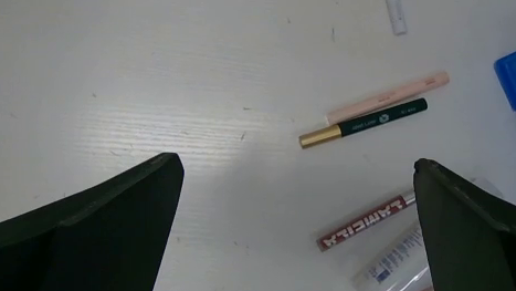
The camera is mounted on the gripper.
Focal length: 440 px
The distance between the lens and the pencils located at x=374, y=116 is 418 mm.
With respect to the fingers, the pencils located at x=374, y=116 are located on the right.
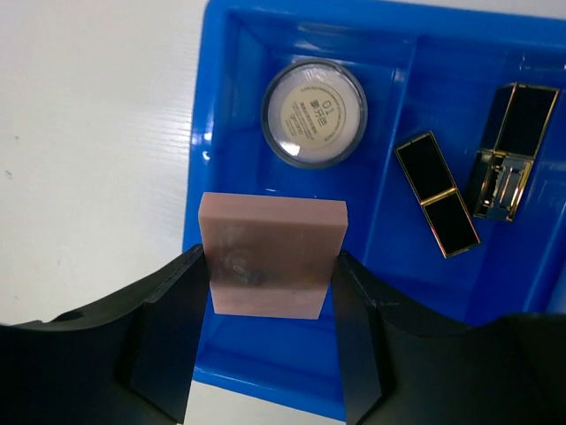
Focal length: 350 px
The distance between the lens and the tray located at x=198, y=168 is 163 mm.
With respect to the fingers, the tray is located on the left.
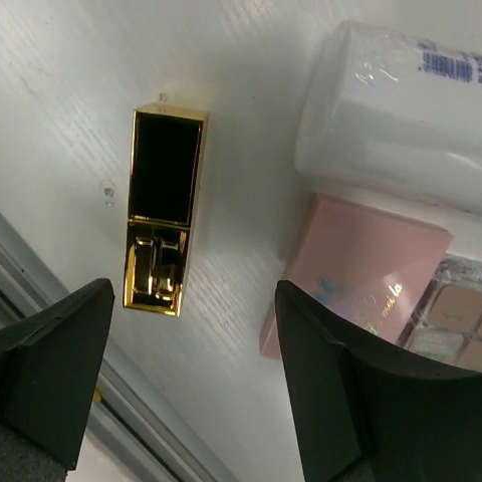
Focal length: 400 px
The distance between the lens and the pink palette is 153 mm.
With respect to the fingers, the pink palette is located on the right.
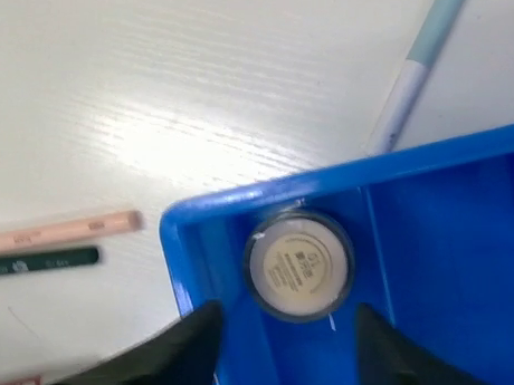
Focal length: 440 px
The distance between the lens and the round compact is 239 mm.
With respect to the fingers, the blue tray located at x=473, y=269 is located on the right.
